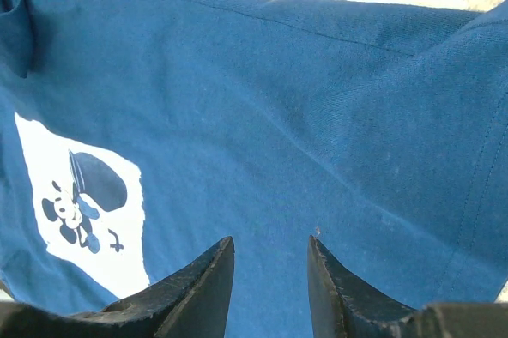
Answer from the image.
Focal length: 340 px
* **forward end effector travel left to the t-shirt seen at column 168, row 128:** 11.8 cm.
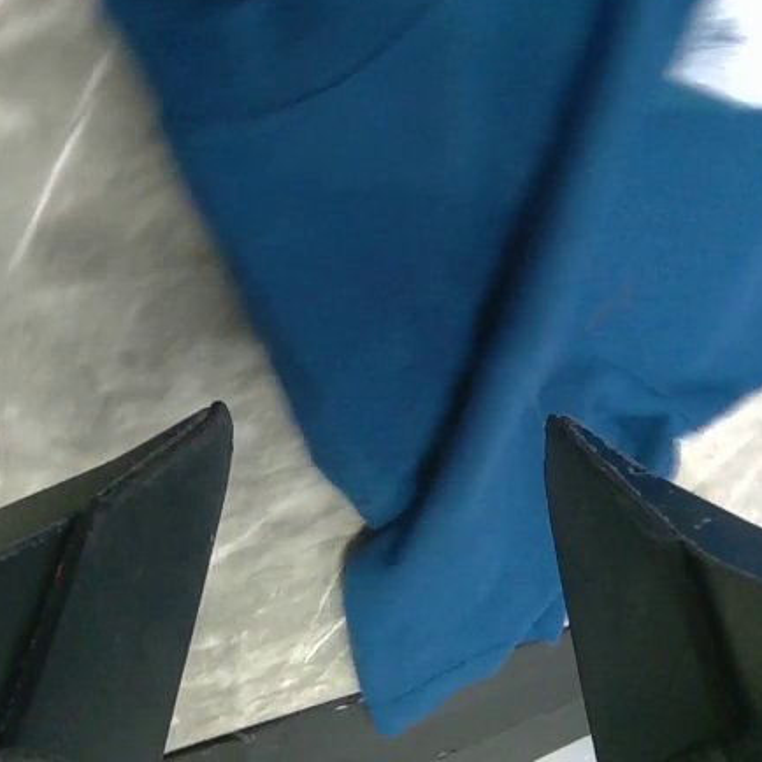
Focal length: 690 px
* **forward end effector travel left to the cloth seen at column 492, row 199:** 7.1 cm.
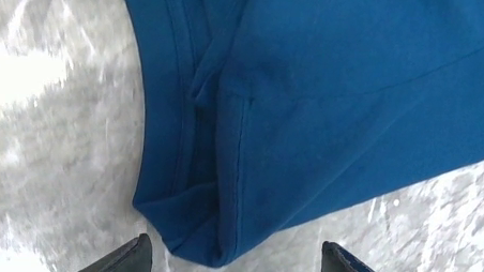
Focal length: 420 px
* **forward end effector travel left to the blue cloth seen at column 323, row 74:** 11.0 cm.
